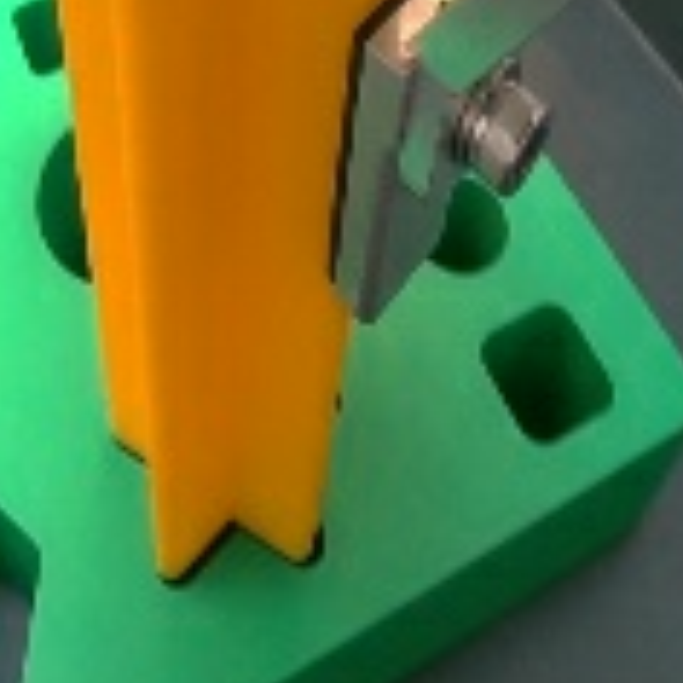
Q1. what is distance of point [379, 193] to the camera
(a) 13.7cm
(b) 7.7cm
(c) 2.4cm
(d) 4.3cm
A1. (a)

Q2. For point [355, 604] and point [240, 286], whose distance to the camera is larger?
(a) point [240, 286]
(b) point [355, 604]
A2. (b)

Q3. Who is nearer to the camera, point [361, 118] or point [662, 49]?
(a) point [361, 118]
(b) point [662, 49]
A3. (a)

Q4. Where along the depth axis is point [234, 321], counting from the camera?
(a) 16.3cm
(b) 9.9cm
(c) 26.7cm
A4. (a)

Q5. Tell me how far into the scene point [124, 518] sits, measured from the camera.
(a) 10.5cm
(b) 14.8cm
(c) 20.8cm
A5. (c)

